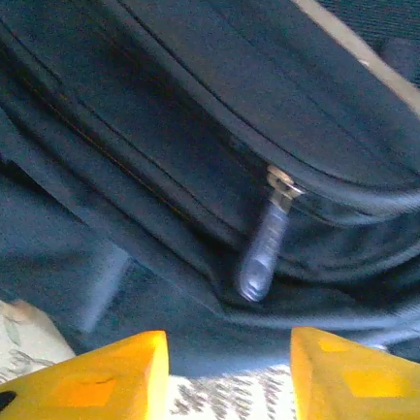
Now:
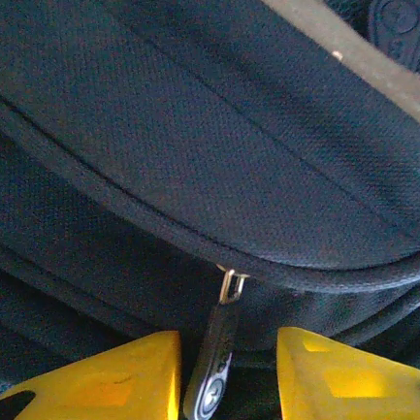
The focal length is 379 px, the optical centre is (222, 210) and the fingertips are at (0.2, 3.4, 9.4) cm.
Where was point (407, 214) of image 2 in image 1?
[398, 162]
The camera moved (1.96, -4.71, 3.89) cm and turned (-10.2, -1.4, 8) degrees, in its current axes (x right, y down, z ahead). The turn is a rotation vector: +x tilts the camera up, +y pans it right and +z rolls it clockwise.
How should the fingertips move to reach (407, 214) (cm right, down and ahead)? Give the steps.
Same point in image 1: (398, 162)
Lens distortion: small
Without the rotation = (398, 162) rotated by (10.2, 1.4, -8) degrees = (404, 64)
Shift in y = 64 - 214 = -150 px
Pixels from centre = 64 - 210 = -146 px
Depth = (focal length × move down - pixels from centre × move ahead) / shift = (379 × (-4.71) - (-146) × 3.89) / (-150) = (-1785.09 - (-567.94)) / (-150) = -1217.15 / (-150) = 8.1 cm
Right of the camera = (x - centre x) × depth / focal length = (407 - 222) × 8.1 / 379 = 4.0 cm
Down from the camera = (y - centre y) × depth / focal length = (214 - 210) × 8.1 / 379 = 0.1 cm
Offset = (right, down, depth) - fingertips = (4.0, 0.1, 8.1) - (0.2, 3.4, 9.4) = (3.8, -3.3, -1.3) cm
Between the fingers? no
